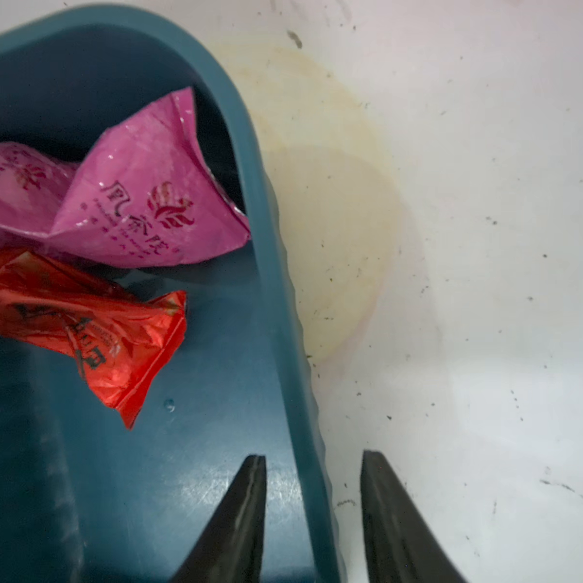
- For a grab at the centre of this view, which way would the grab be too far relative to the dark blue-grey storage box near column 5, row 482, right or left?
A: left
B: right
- B
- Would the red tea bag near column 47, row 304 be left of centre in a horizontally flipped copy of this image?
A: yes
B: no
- B
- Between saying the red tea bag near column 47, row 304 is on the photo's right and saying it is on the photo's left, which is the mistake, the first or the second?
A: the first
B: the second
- A
